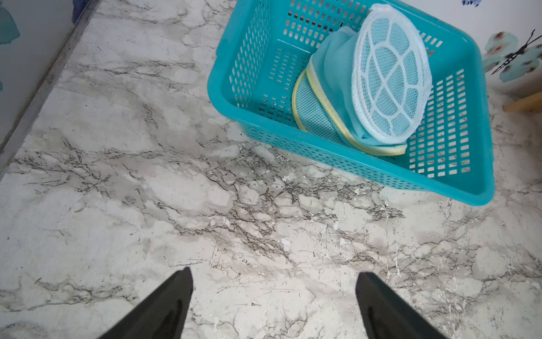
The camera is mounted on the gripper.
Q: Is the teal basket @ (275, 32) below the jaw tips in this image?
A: No
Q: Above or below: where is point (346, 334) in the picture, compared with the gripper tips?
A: Below
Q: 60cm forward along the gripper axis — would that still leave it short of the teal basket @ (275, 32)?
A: No
